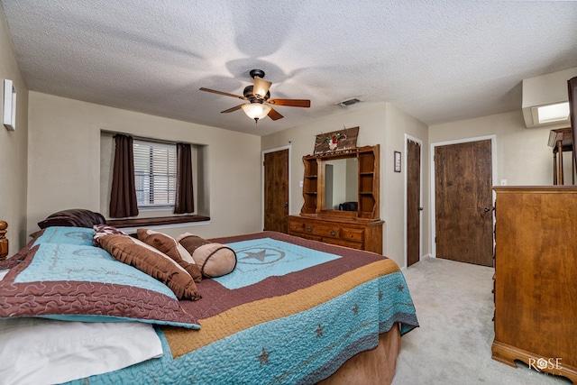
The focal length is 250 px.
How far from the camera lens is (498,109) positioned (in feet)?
12.3

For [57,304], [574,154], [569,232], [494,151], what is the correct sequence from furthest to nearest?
[494,151] > [574,154] > [569,232] > [57,304]

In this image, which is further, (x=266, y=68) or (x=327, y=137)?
(x=327, y=137)

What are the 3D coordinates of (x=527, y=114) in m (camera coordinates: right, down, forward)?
(2.85, -0.92, 2.99)

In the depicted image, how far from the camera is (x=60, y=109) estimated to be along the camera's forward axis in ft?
10.8

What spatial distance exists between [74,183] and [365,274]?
3.89 metres

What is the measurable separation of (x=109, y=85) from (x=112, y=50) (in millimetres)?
866

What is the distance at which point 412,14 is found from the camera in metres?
1.77

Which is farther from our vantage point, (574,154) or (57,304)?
(574,154)

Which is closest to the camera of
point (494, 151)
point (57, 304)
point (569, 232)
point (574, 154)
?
point (57, 304)

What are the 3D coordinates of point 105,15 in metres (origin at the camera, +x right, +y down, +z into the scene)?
(-1.32, -1.27, 1.80)

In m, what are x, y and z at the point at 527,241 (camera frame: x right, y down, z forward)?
(1.71, 0.35, 1.79)

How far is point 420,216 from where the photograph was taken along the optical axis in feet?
14.7

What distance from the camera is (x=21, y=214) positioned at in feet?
9.11

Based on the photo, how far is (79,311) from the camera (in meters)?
0.68

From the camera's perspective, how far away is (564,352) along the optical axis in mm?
1668

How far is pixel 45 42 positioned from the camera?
6.95 ft

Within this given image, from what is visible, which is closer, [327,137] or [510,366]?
[510,366]

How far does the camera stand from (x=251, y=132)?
529 centimetres

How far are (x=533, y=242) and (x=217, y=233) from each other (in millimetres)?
4412

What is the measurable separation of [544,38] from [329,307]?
107 inches

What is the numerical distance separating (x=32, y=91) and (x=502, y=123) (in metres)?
6.57

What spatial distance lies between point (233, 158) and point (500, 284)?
175 inches
